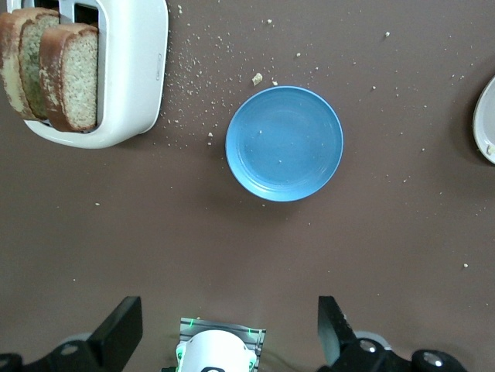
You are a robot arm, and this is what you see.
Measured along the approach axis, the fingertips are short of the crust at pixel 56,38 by 119 mm.
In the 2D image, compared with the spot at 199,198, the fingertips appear lower.
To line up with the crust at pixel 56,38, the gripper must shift left.
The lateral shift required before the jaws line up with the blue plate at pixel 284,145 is 69 mm to the right.
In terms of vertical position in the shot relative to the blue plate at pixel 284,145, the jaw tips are further down.
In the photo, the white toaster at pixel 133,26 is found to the left of the gripper.
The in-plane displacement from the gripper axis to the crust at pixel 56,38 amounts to 164 mm to the left and 188 mm up.
